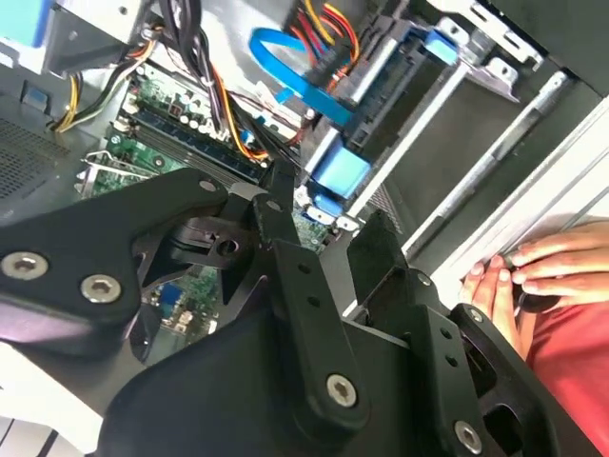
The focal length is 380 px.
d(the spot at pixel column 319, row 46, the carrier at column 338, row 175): 74 millimeters
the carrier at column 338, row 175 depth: 228 millimeters
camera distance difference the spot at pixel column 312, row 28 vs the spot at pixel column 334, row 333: 111 millimeters
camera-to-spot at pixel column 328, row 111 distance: 177 millimeters
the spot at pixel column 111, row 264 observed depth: 68 millimeters
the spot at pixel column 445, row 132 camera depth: 305 millimeters
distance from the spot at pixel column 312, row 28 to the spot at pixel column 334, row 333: 162 millimeters
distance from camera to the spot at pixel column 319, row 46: 183 millimeters
